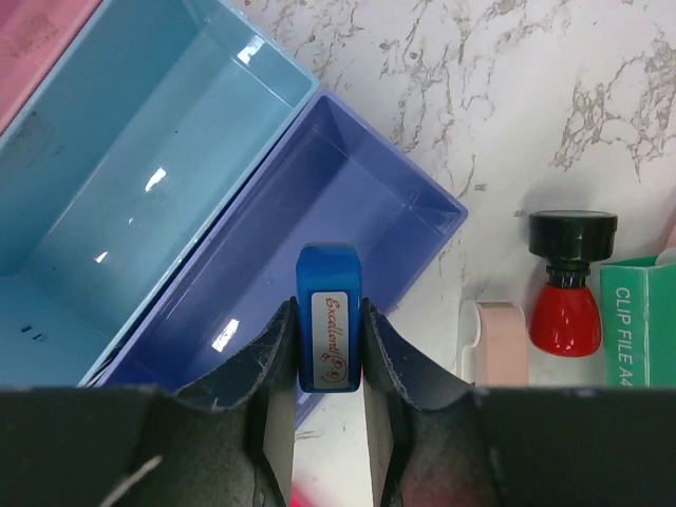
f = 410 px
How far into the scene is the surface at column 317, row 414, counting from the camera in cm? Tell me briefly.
It's about 24.1cm away.
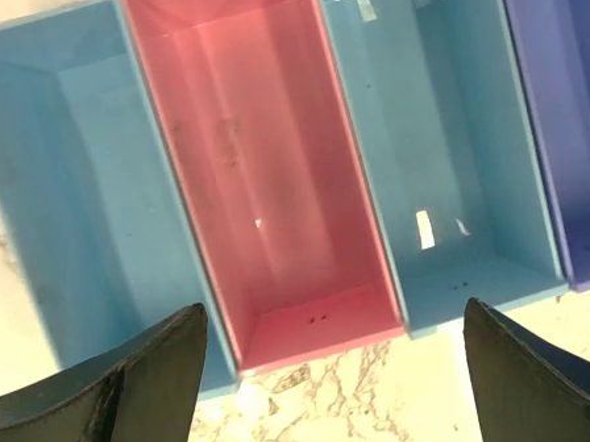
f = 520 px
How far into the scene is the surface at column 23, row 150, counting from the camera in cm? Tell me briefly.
It's about 24.2cm away.
